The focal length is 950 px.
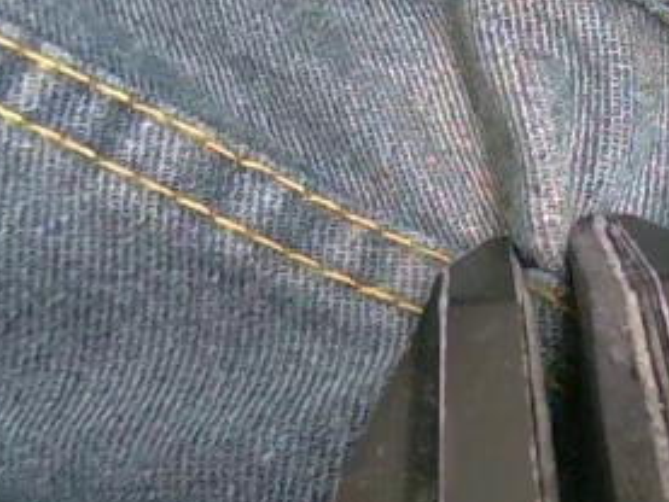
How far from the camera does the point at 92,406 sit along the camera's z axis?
4.04 inches

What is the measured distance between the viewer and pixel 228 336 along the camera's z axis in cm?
9.9

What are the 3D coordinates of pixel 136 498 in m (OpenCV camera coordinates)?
(-0.020, 0.025, 0.104)

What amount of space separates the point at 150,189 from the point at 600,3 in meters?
0.052

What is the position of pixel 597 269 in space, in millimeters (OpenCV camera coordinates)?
(23, 2, 82)

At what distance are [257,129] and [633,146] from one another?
1.60 inches

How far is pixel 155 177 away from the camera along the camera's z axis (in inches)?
3.88

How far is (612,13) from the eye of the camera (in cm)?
10.1

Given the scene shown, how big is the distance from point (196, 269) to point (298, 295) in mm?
10

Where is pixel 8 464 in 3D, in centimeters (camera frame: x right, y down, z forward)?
(-3.3, 2.2, 10.6)

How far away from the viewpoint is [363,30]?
0.109 m

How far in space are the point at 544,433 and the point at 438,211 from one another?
39mm

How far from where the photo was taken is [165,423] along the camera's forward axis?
0.333 ft

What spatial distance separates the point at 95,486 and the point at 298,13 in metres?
0.056

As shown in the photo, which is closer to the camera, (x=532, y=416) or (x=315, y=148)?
(x=532, y=416)

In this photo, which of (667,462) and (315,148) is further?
(315,148)

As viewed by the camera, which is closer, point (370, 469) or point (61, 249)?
point (370, 469)

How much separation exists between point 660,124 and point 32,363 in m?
0.070

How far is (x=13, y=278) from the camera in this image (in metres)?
0.099

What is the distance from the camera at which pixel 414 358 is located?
0.075 m

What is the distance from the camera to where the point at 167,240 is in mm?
98
